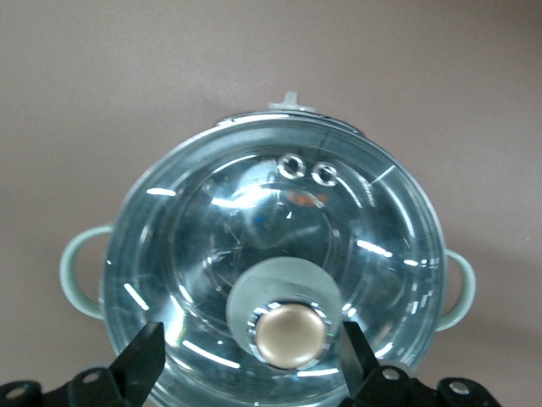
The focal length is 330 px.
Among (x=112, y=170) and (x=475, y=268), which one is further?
(x=475, y=268)

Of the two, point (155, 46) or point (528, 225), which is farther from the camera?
point (528, 225)

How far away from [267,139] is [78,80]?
0.229 meters

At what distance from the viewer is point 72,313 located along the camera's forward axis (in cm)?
36.1

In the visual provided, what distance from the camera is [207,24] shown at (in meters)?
0.319

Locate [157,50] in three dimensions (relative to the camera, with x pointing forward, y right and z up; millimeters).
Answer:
(320, -114, 154)

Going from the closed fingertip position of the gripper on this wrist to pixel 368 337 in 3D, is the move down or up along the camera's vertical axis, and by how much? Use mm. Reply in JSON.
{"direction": "down", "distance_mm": 38}

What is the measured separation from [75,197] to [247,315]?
260 mm

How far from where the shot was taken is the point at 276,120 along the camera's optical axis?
206 millimetres

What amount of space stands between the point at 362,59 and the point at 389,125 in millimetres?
73

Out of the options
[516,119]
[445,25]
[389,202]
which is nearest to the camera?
[389,202]

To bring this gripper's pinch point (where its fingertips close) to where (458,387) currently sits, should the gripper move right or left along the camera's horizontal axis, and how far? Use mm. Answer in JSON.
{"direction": "right", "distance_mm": 65}

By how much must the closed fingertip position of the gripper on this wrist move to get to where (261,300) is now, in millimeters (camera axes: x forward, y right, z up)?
(11, 4, 12)

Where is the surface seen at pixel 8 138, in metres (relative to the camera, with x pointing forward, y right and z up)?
(0.324, -0.263, 0.068)

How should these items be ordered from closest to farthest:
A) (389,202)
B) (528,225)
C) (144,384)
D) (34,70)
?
1. (144,384)
2. (389,202)
3. (34,70)
4. (528,225)

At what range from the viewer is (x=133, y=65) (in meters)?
0.321

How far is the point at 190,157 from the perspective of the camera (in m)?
0.208

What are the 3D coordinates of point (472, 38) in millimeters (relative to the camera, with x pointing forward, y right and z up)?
(340, 209, 176)

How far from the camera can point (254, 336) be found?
17.0 cm

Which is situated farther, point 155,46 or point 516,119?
point 516,119

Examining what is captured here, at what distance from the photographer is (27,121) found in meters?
0.322

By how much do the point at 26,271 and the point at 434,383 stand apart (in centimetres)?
49.7

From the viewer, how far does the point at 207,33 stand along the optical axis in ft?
1.052

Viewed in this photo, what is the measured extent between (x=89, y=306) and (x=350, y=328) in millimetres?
194

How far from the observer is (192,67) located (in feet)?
1.067

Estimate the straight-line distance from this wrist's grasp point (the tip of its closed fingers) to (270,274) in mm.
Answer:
34
